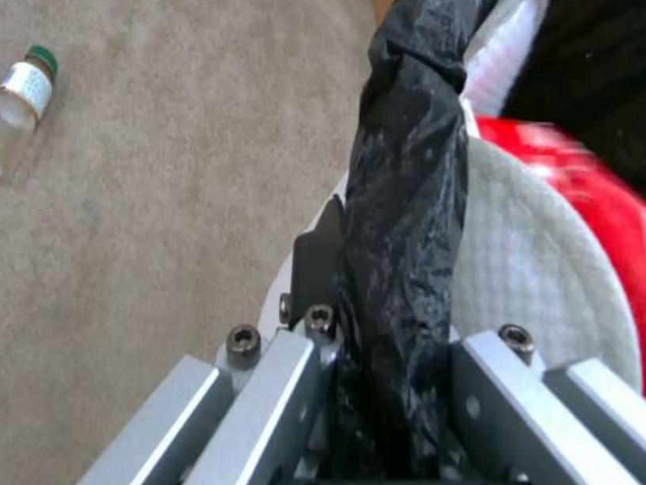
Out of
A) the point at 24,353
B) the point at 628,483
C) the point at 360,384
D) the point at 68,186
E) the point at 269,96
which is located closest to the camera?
the point at 628,483

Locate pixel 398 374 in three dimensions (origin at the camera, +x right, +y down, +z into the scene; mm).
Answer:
(16, 22, 86)

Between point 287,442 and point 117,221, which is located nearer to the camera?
point 287,442

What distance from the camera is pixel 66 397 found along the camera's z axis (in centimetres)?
42.8

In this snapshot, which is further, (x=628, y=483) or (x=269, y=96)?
(x=269, y=96)

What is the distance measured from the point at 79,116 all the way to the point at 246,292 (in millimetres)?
322

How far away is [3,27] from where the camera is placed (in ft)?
1.876

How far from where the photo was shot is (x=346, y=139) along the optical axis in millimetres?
782

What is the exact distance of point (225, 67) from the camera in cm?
73.1

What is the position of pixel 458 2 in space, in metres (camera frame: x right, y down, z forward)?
(0.039, -0.051, 0.109)

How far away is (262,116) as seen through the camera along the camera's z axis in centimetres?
71.7

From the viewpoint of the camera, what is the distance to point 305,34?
2.865 feet

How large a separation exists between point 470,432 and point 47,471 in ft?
1.537

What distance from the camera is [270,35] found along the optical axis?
32.29 inches

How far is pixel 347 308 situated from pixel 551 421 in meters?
0.045

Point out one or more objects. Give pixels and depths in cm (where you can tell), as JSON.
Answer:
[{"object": "black bag", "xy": [411, 142], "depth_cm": 9.9}, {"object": "green-capped small bottle", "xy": [17, 106], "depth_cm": 49.4}, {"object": "white slipper", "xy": [537, 259]}, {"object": "red snack packet", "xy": [615, 197]}]

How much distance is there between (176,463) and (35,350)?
0.475 metres

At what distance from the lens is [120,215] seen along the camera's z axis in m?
0.534
